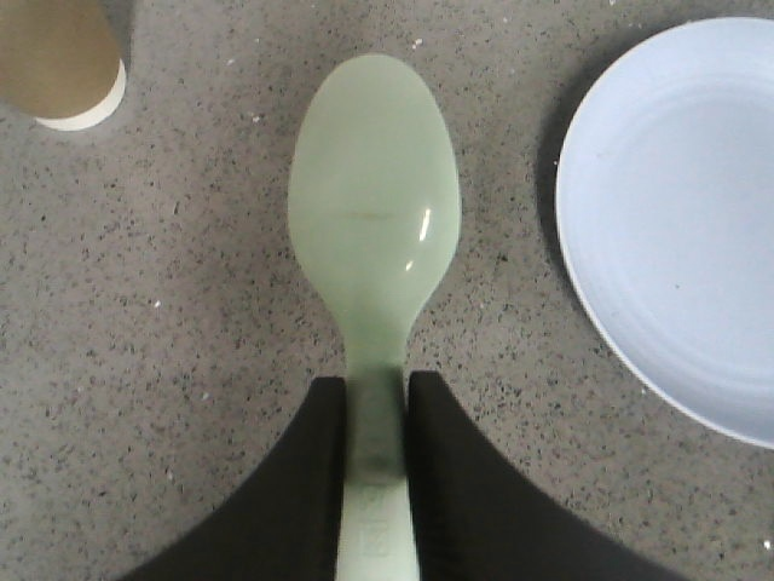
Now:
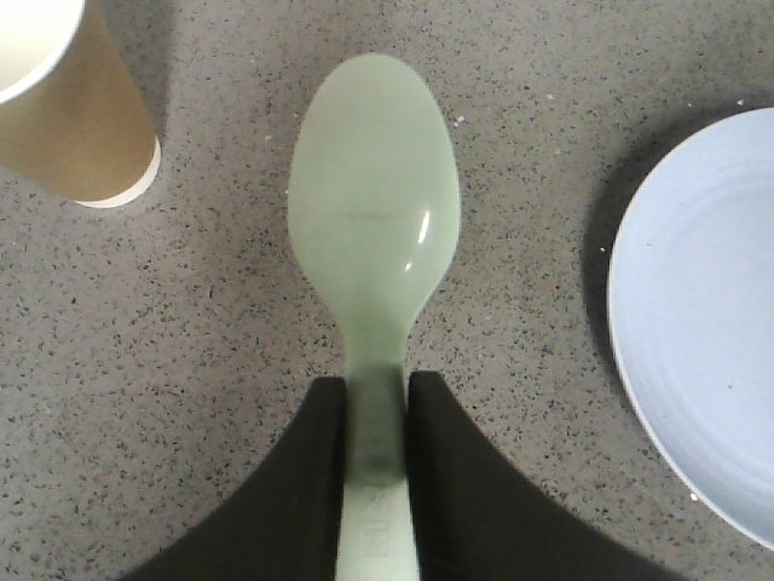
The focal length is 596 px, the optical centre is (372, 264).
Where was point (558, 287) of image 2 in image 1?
[512, 199]
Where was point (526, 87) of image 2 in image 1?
[482, 11]
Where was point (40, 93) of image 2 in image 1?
out of view
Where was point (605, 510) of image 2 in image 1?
[557, 403]
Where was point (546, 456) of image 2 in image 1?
[501, 355]
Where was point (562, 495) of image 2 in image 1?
[517, 390]
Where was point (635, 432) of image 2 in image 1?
[586, 331]
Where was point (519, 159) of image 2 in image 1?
[475, 79]
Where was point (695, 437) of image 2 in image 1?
[643, 332]
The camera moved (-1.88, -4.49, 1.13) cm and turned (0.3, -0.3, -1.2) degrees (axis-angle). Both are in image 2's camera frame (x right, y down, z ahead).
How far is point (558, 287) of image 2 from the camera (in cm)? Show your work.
Same point in image 1: (512, 199)
Lens distortion: small
Without the rotation = (512, 199) rotated by (-0.3, 0.3, 1.2) degrees = (517, 205)
Disparity in y = 205 - 287 = -82 px
Pixels from centre = 205 - 264 = -59 px
Depth = (focal length * move down - pixels from centre * move ahead) / disparity = (596 * (-4.49) - (-59) * 1.13) / (-82) = (-2676.04 - (-66.67)) / (-82) = -2609.37 / (-82) = 31.8 cm
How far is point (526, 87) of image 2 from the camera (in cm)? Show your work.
Same point in image 1: (482, 11)
Lens distortion: small
Without the rotation = (482, 11) rotated by (-0.3, 0.3, 1.2) degrees = (490, 17)
Disparity in y = 17 - 87 = -70 px
Pixels from centre = 17 - 264 = -247 px
Depth = (focal length * move down - pixels from centre * move ahead) / disparity = (596 * (-4.49) - (-247) * 1.13) / (-70) = (-2676.04 - (-279.11)) / (-70) = -2396.93 / (-70) = 34.2 cm
